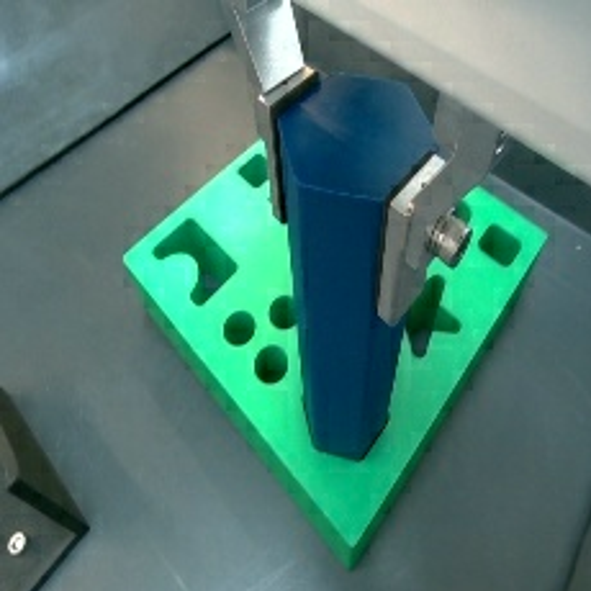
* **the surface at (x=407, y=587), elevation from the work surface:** 0.00 m.
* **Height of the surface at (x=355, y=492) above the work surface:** 0.05 m.
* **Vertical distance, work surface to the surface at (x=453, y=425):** 0.00 m.
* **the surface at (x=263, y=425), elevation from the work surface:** 0.05 m.
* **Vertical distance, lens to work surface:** 0.26 m.
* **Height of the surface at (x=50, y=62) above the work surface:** 0.05 m.
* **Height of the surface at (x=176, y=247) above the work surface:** 0.03 m.
